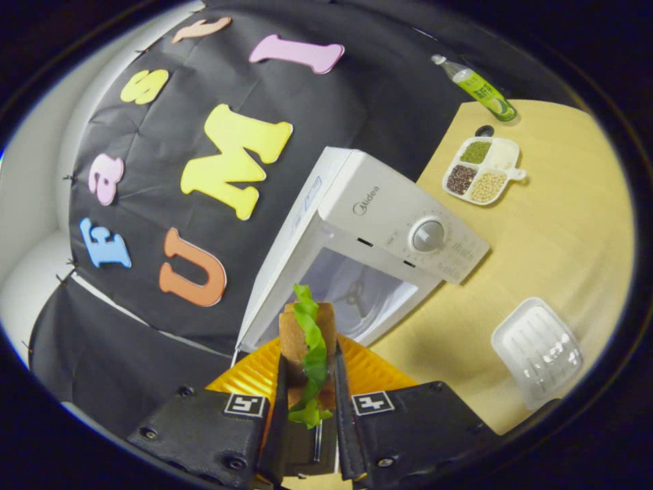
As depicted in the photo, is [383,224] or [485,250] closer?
[383,224]

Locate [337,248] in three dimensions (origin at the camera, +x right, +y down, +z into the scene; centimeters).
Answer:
(1.3, 0.5, 25.9)

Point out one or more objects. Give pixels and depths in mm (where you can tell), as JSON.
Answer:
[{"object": "empty white tray", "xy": [537, 350]}, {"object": "white microwave", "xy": [382, 211], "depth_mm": 203}, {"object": "green bottle", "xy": [477, 87]}]

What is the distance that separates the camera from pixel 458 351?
0.223 metres

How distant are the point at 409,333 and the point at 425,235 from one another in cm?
21.6

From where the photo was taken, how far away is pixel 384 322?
1.132 ft

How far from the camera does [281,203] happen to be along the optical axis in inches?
24.99

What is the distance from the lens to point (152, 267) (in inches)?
27.26

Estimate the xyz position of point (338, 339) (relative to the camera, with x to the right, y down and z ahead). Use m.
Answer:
(0.009, 0.067, 0.125)

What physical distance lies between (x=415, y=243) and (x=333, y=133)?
0.475m

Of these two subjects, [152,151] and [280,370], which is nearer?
[280,370]

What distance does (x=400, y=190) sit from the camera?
19.3 centimetres

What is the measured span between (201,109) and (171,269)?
690 mm

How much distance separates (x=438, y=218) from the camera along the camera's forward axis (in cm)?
20.9

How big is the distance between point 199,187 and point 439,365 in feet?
2.606

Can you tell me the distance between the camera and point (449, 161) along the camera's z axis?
0.422 metres

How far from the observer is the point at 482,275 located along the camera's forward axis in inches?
9.91

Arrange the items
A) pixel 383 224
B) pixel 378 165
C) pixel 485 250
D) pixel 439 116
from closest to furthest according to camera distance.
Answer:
1. pixel 378 165
2. pixel 383 224
3. pixel 485 250
4. pixel 439 116
